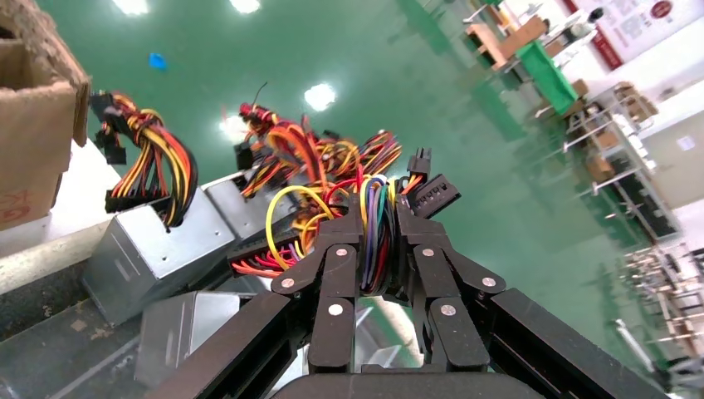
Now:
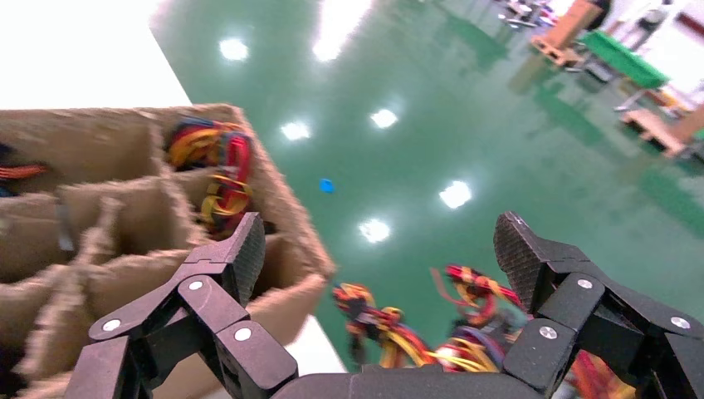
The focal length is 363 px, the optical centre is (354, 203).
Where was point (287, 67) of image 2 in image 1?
out of view
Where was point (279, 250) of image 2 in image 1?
[21, 61]
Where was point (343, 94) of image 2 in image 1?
out of view
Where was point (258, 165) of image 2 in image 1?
out of view
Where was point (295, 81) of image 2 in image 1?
out of view
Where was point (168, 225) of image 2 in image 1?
out of view
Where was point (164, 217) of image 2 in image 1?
out of view
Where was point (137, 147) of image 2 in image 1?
out of view
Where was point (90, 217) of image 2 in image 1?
out of view
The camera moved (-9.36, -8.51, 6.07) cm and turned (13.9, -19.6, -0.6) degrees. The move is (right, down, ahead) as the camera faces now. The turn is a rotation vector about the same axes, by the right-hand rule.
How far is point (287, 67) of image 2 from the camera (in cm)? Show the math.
In image 1: out of view, so can't triangulate
Depth by eye ≈ 205.9 cm
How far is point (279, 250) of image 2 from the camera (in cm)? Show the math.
In image 1: (21, 61)
Lens distortion: small
Without the rotation = (21, 61) rotated by (-13.9, 19.6, 0.6) degrees = (212, 171)
Parallax in y = 171 − 250 = -79 px
Pixels from centre = 171 − 203 = -32 px
Depth = (focal length × move down − pixels from centre × move ahead) / parallax = (363 × (-8.51) − (-32) × 6.07) / (-79) = (-3089.13 − (-194.24)) / (-79) = -2894.89 / (-79) = 36.6 cm
